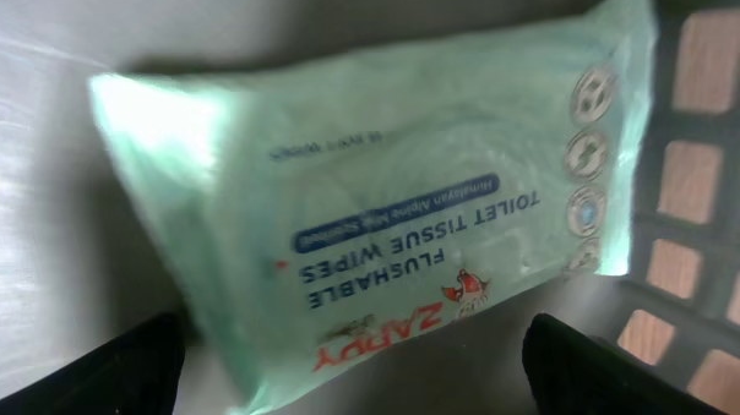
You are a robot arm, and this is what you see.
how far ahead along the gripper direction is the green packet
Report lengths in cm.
roughly 1.0 cm
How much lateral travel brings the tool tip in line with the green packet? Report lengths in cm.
0.6 cm to the right
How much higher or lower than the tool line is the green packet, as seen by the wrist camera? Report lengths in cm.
3.5 cm up
